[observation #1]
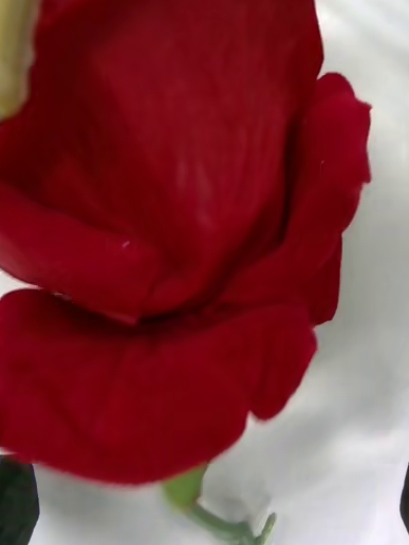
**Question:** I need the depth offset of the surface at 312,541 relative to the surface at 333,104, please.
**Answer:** 63 mm

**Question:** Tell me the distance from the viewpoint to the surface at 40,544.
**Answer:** 118 mm

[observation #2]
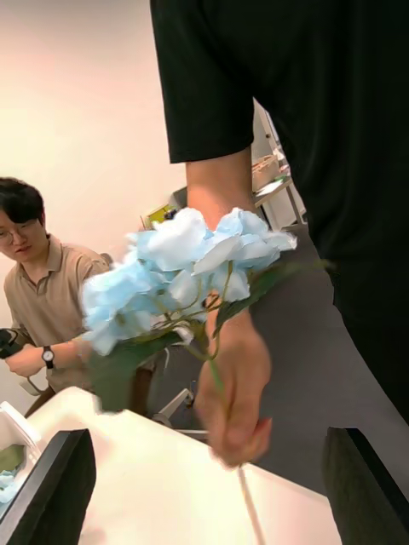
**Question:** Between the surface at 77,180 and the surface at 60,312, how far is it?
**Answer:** 1237 mm

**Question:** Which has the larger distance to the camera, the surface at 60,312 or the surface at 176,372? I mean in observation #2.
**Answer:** the surface at 176,372

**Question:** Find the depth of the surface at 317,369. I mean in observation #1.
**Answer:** 116 mm

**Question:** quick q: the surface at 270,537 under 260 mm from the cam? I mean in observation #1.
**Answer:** yes

